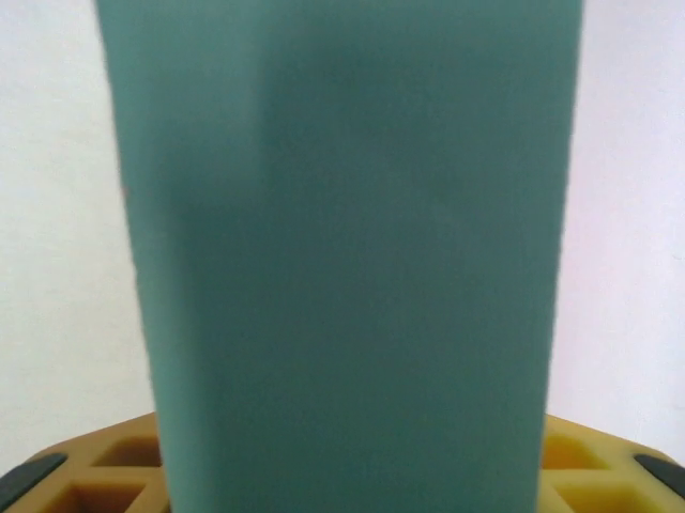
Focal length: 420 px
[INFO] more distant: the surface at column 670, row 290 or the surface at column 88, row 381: the surface at column 670, row 290
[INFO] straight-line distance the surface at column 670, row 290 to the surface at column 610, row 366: 7.4cm
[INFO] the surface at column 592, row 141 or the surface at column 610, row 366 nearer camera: the surface at column 592, row 141
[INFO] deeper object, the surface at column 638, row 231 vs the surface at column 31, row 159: the surface at column 638, row 231
